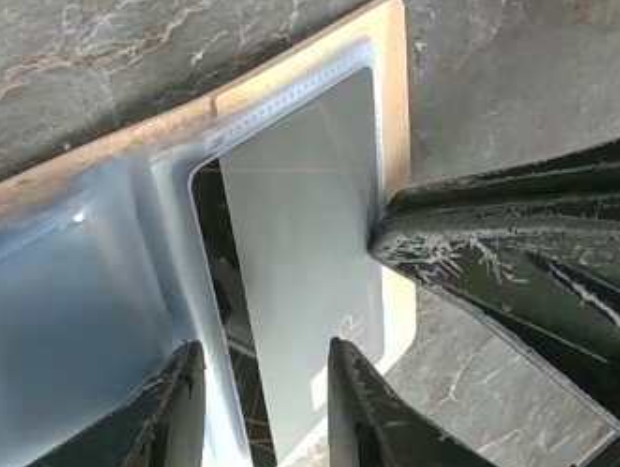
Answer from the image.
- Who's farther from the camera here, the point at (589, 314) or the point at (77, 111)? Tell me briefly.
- The point at (589, 314) lies farther out.
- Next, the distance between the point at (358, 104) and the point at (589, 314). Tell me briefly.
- My estimate is 72 millimetres.
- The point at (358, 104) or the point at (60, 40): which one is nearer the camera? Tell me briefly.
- the point at (60, 40)
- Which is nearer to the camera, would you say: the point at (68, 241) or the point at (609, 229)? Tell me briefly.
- Looks like the point at (68, 241).
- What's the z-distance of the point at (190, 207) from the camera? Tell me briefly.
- Looks like 142 millimetres.
